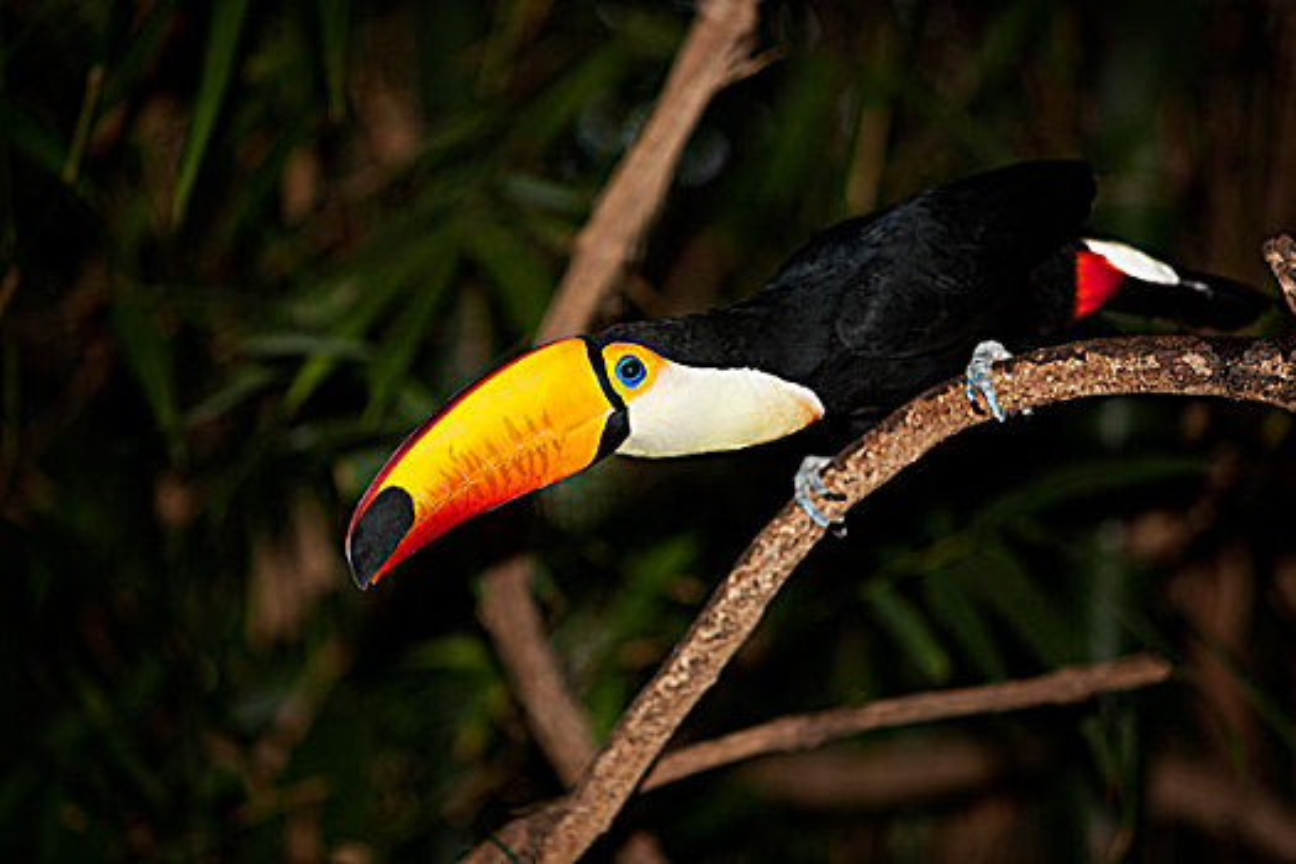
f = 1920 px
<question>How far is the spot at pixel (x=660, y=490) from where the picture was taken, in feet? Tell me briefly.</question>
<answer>It's roughly 5.2 ft from the lens.</answer>
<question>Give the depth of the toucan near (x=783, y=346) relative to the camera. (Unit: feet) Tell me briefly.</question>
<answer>It's roughly 3.7 ft from the lens.</answer>
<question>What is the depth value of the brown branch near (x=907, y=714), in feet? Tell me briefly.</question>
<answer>Its depth is about 3.9 ft.</answer>
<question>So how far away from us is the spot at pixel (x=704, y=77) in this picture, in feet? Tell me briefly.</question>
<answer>Depth: 4.0 ft.</answer>
